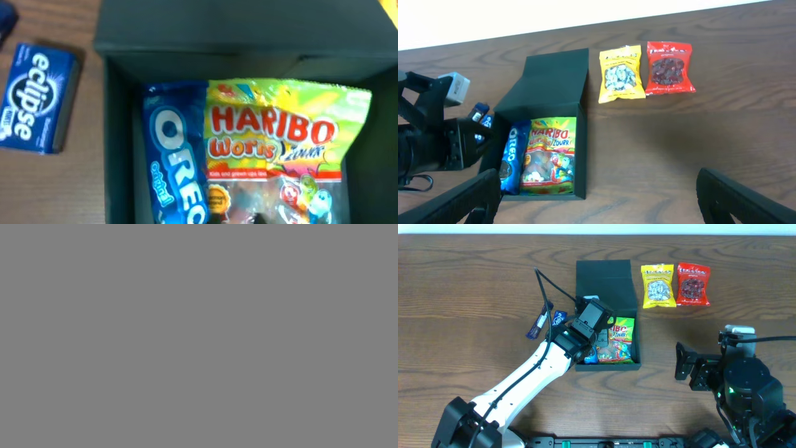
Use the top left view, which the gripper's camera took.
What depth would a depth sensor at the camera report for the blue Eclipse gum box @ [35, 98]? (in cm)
That's 18.4 cm.

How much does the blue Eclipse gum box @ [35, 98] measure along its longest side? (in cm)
around 7.7 cm

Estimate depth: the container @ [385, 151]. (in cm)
The camera is 19.6 cm from the container @ [385, 151].

